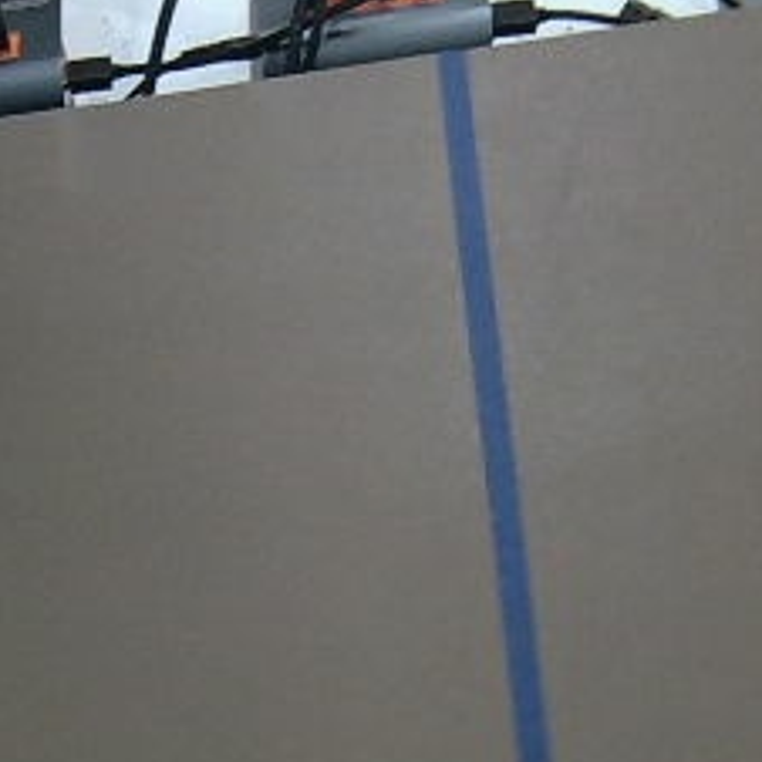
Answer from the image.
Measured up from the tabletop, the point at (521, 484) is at 0 mm.
